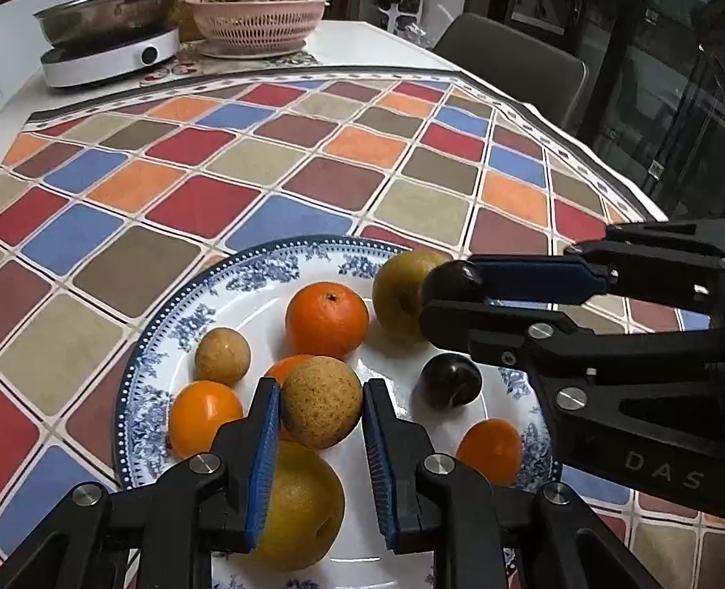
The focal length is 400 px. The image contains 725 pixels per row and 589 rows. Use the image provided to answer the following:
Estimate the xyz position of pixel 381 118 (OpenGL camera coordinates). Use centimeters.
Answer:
(2.5, 19.9, -42.0)

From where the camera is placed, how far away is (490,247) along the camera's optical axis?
0.942 feet

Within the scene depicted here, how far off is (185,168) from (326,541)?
0.998 feet

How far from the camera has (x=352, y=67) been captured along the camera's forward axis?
0.558 metres

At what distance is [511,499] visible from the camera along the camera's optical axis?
2.82 inches

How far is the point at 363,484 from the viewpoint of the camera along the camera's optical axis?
0.159m

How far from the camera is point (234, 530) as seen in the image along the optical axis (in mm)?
61

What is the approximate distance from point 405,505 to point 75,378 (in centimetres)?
18.6

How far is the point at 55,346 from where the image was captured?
175mm

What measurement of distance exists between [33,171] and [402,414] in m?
0.406

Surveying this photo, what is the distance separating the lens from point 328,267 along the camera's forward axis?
234 millimetres

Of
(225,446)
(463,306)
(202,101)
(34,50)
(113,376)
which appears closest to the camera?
(225,446)

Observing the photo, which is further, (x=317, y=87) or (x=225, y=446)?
(x=317, y=87)

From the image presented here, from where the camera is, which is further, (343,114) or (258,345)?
(343,114)

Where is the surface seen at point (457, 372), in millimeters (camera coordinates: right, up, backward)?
(44, -36, -179)

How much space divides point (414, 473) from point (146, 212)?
0.882ft

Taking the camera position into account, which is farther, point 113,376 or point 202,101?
point 202,101

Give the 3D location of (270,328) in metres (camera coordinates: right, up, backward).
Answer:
(-0.048, -0.018, -0.205)

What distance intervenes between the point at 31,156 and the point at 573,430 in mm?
498

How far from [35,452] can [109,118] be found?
398 mm

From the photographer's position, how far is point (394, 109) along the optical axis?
0.446m

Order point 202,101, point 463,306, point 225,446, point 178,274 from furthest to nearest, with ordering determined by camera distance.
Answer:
point 202,101 > point 178,274 > point 463,306 > point 225,446

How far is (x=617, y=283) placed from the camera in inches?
4.82
